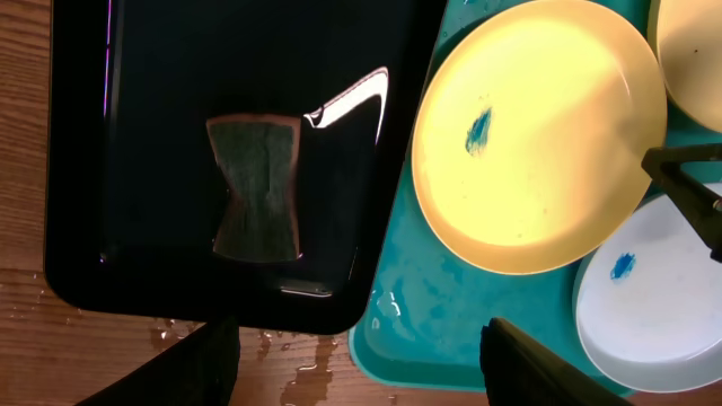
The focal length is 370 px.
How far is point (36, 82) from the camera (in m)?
0.211
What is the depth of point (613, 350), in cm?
32.6
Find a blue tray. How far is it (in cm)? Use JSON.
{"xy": [429, 305], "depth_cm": 29.5}
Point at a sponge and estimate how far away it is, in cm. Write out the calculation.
Location: (257, 186)
Endpoints: (253, 115), (253, 262)
Apparent span = 262 - 115 = 147 px
Physical span ≈ 9.2 cm
Distance from the camera = focal length * physical span / apparent span = 370 * 9.2 / 147 = 23.2 cm
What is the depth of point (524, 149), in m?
0.265
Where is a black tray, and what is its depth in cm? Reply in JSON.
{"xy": [158, 68], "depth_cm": 21.7}
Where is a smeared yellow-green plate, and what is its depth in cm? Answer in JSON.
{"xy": [542, 147], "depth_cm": 26.6}
